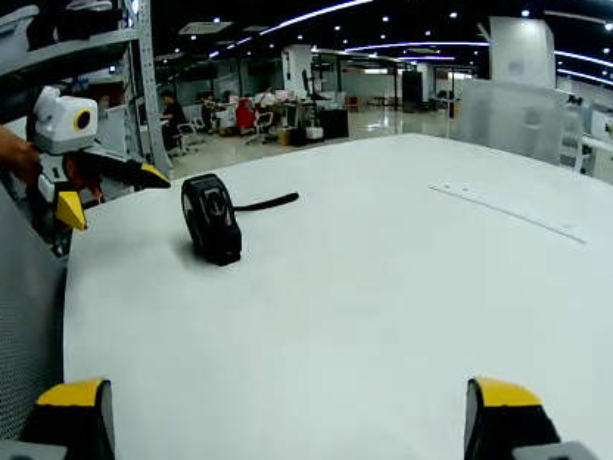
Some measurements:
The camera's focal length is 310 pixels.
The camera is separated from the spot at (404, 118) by 5415 mm.
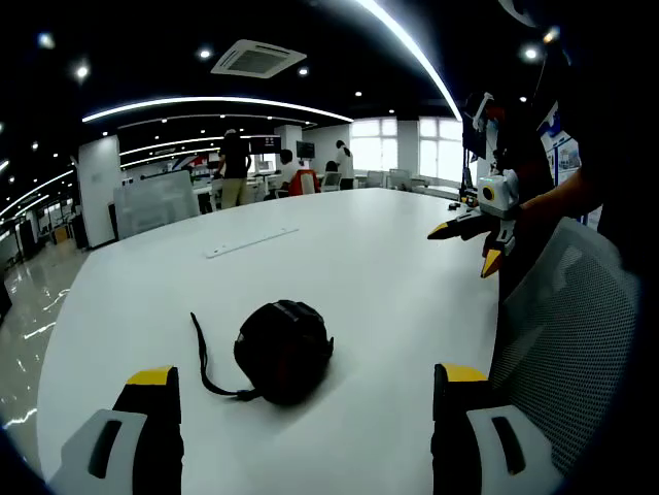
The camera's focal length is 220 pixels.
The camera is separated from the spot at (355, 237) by 608 mm.
